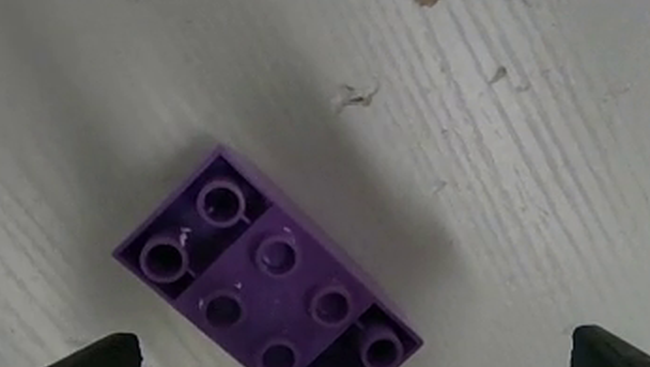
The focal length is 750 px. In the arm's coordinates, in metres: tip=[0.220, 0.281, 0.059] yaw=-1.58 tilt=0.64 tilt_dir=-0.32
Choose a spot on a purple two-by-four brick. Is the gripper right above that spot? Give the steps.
Purple two-by-four brick: pixel (230, 253)
Going straight down, the gripper lands at: (346, 327)
Gap right in the picture ~ -0.023 m
Gap up in the picture ~ 0.018 m
Picture right, in the arm's axes = (cos(yaw), sin(yaw)) = (cos(-1.58), sin(-1.58)) = (-0.009, -1.000)
Picture up, in the arm's axes = (-sin(yaw), cos(yaw)) = (1.000, -0.009)
Move = gap right * picture right + gap up * picture up = -0.023 * (-0.009, -1.000) + 0.018 * (1.000, -0.009) = (0.018, 0.023) m
Goal = tip + move = (0.220, 0.281) + (0.018, 0.023) = (0.238, 0.304) m
Distance to move = sqrt(0.018**2 + 0.023**2) = 0.029 m
Lined up (within 0.02 m)? 0.029 >= 0.02, so no
